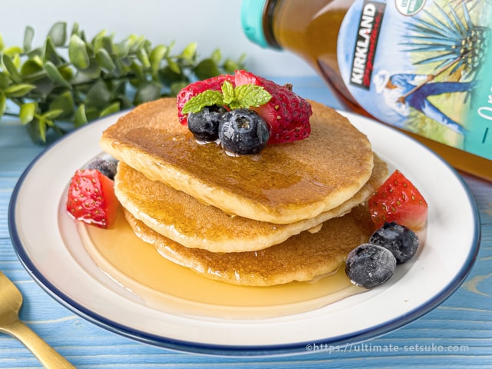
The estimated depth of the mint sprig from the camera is 344 millimeters.
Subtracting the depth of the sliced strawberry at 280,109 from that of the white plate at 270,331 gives -46 millimeters.
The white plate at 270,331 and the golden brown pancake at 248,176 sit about 69 millimeters from each other.
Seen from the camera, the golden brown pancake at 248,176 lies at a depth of 334 millimeters.
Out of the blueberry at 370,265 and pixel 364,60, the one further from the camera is pixel 364,60.
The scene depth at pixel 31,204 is 358 millimeters.
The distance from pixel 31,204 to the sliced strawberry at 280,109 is 119 millimeters.
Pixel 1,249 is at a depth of 364 millimeters.
